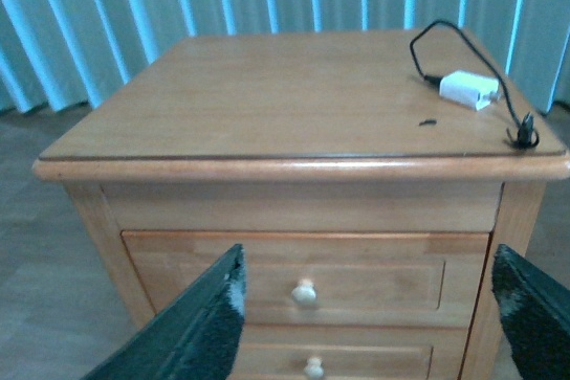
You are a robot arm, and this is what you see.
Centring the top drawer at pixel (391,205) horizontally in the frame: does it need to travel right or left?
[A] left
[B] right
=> [A]
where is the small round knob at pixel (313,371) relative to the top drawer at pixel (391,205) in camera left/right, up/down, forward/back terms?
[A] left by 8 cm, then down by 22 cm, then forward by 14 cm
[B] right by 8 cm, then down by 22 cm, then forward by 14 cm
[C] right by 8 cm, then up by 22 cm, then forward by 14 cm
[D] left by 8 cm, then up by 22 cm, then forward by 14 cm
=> [A]
